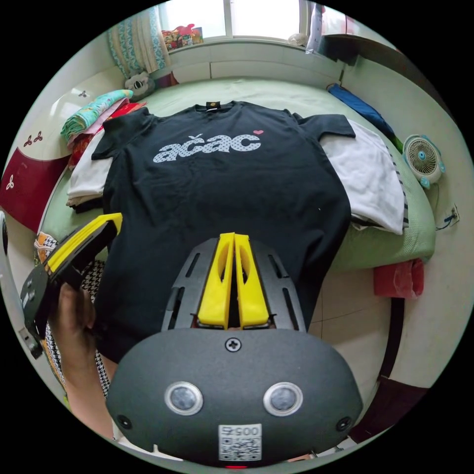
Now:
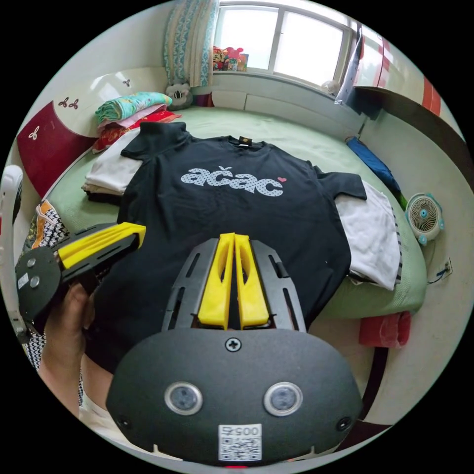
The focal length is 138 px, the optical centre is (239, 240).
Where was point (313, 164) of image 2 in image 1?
[292, 112]
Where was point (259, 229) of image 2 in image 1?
[240, 187]
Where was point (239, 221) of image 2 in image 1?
[217, 184]
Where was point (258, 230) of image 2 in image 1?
[239, 188]
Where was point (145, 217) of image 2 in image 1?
[127, 208]
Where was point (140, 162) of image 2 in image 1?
[111, 159]
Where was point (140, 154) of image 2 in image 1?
[109, 151]
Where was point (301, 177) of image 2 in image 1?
[279, 125]
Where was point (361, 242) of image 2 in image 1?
[357, 181]
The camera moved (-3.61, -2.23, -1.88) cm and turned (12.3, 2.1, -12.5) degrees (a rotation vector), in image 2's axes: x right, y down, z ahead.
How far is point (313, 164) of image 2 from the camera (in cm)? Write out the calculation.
In image 1: (292, 112)
Lens distortion: too large to triangulate
Depth ≈ 50.1 cm
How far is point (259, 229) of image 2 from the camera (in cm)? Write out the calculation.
In image 1: (240, 187)
Lens distortion: small
Corrected for the turn = (240, 187) rotated by (-12.3, -2.1, 12.5) degrees = (243, 220)
Parallax in x = 243 − 259 = -16 px
Pixels from centre = 243 − 239 = 4 px
Depth = (focal length × move right − pixels from centre × move ahead) ÷ parallax = (138 × (-3.61) − 4 × (-1.88)) ÷ (-16) = (-498.18 − (-7.52)) ÷ (-16) = -490.66 ÷ (-16) = 30.7 cm
